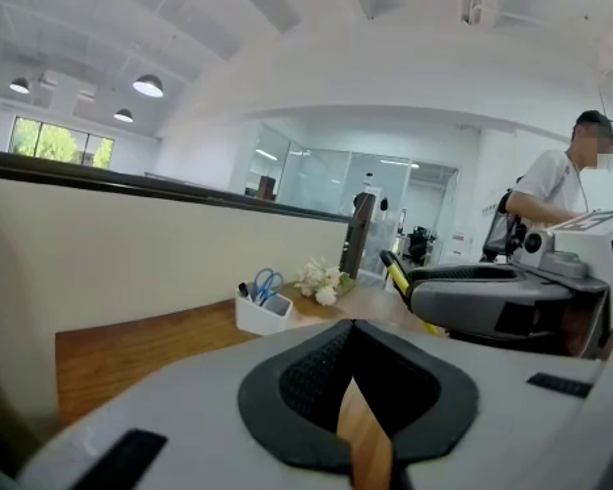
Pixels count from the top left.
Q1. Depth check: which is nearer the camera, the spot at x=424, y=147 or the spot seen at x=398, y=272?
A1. The spot seen at x=398, y=272

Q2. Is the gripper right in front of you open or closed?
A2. It looks closed, with the tips together

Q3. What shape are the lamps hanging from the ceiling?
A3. Dome-shaped

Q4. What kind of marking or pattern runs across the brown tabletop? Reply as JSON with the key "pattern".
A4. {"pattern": "wood grain"}

